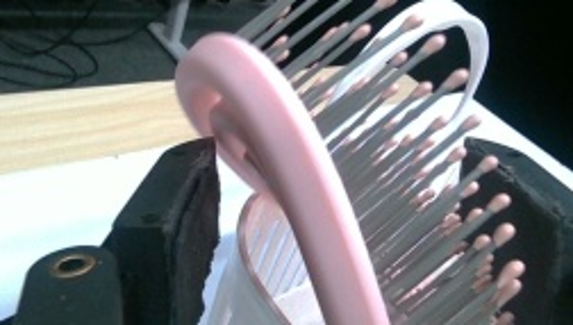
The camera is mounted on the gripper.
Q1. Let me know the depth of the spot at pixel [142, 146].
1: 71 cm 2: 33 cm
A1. 2

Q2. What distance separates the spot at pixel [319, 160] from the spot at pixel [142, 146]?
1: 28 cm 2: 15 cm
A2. 1

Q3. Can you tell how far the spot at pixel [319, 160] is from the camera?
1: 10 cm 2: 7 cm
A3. 2

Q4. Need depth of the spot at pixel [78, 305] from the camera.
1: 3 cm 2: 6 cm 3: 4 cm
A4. 2

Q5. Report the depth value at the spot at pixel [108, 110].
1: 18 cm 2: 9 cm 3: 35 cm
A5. 3

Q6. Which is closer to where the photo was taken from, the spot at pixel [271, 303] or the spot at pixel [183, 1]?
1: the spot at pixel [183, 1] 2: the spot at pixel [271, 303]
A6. 2

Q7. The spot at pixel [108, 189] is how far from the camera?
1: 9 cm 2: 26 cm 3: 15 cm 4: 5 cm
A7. 2

